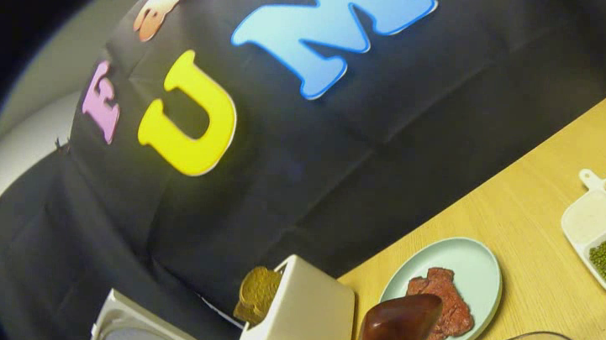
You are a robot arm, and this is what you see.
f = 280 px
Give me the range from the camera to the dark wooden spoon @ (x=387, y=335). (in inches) 2.6 in
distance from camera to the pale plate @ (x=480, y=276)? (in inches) 10.2 in
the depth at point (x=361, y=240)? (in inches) 22.8 in
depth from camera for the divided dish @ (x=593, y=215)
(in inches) 6.5 in
